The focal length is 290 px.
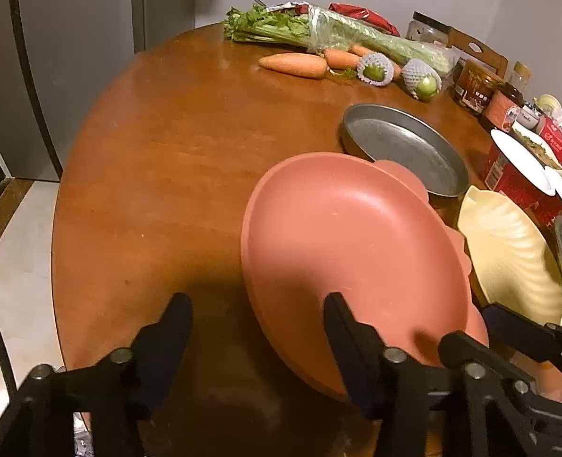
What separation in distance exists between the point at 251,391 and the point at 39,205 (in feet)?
4.622

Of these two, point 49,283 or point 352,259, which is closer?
point 352,259

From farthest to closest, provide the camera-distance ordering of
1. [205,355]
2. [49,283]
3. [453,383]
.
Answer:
[49,283]
[205,355]
[453,383]

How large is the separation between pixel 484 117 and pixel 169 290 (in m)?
0.561

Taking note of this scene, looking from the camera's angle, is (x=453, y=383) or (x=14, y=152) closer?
(x=453, y=383)

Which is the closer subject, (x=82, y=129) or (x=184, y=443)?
(x=184, y=443)

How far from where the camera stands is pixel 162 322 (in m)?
0.087

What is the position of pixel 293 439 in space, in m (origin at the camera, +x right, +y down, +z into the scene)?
(0.008, 0.097, 0.108)

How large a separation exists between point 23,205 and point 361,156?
1483 millimetres

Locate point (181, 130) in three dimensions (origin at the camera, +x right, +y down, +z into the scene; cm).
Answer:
(-8.6, -8.6, 23.2)

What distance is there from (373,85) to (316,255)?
34.5cm

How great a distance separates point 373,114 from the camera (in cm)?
28.9

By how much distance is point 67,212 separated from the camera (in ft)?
0.518

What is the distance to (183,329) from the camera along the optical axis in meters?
0.093

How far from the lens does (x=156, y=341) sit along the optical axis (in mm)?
79

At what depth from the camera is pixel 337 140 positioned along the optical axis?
0.862 feet

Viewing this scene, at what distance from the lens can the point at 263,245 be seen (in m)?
0.152

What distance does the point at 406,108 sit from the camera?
14.15 inches

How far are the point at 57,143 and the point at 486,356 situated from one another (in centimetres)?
133.8

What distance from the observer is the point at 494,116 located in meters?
0.381

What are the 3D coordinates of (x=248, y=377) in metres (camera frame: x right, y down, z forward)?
(-0.015, 0.071, 0.124)

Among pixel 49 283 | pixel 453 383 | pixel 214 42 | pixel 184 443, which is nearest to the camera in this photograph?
pixel 453 383

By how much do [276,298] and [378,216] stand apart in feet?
0.310
